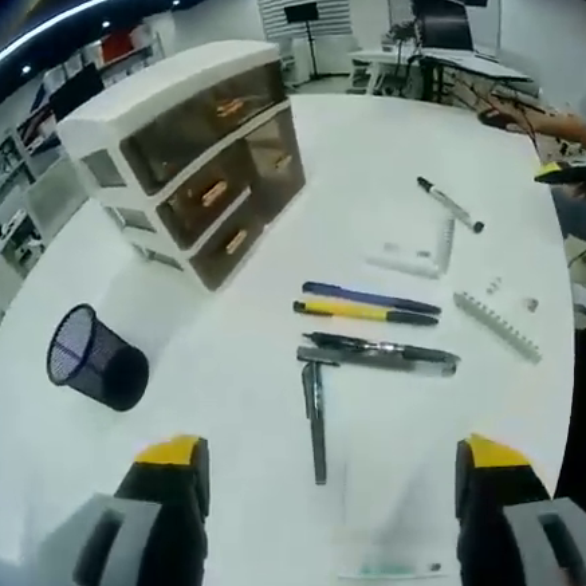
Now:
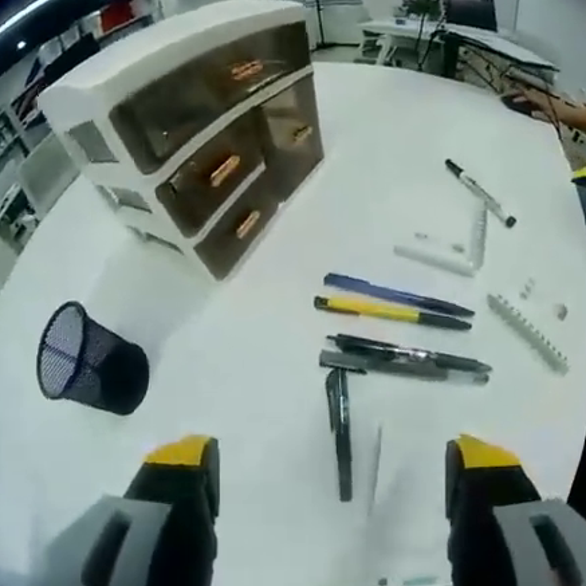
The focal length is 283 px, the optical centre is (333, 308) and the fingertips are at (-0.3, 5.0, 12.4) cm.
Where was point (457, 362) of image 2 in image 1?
[426, 354]
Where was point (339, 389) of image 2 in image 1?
[314, 379]
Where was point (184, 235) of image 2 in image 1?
[180, 248]
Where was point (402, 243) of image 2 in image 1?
[373, 253]
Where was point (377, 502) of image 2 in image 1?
[350, 484]
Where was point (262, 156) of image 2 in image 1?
[247, 182]
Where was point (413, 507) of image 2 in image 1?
[386, 490]
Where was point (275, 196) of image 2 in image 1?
[261, 218]
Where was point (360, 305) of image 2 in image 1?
[333, 307]
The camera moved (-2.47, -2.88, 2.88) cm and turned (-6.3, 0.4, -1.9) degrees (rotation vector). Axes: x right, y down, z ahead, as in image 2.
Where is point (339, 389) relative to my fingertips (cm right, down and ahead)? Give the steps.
Match in image 1: (314, 379)
Lens distortion: small
With the camera's turn undone = (314, 379) rotated by (6.3, -0.4, 1.9) degrees = (311, 346)
Shift in y = 346 - 389 = -43 px
Pixels from centre = 346 - 308 = 38 px
Depth = (focal length * move down - pixels from centre * move ahead) / shift = (283 * (-2.88) - 38 * 2.88) / (-43) = (-815.04 - 109.44) / (-43) = -924.48 / (-43) = 21.5 cm
Right of the camera ~ 0.5 cm
Down from the camera ~ 6.3 cm
From the fingertips = (right, down, depth) - fingertips = (0.5, 6.3, 21.5) - (-0.3, 5.0, 12.4) = (0.8, 1.3, 9.1) cm
Would closing now pinch that exact spot? no
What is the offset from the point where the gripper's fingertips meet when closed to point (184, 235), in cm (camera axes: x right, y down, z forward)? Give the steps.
Match in image 1: (180, 248)
Lens distortion: significant, but it mostly cancels in the depth
With the camera's turn undone = (180, 248) rotated by (6.3, -0.4, 1.9) degrees = (175, 209)
Shift in y = 209 - 235 = -26 px
Pixels from centre = 209 - 308 = -99 px
Depth = (focal length * move down - pixels from centre * move ahead) / shift = (283 * (-2.88) - (-99) * 2.88) / (-26) = (-815.04 - (-285.12)) / (-26) = -529.92 / (-26) = 20.4 cm
Right of the camera ~ -12.2 cm
Down from the camera ~ -6.0 cm
From the fingertips = (right, down, depth) - fingertips = (-12.2, -6.0, 20.4) - (-0.3, 5.0, 12.4) = (-11.9, -11.0, 8.0) cm
Would closing now pinch that exact spot? no
